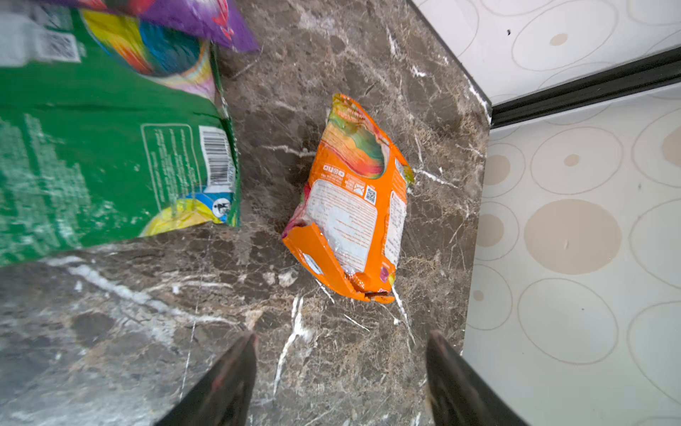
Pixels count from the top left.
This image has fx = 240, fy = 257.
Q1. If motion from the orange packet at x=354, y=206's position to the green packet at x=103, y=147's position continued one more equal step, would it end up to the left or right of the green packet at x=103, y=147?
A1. left

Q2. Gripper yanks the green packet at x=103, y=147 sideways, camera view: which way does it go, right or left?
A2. right

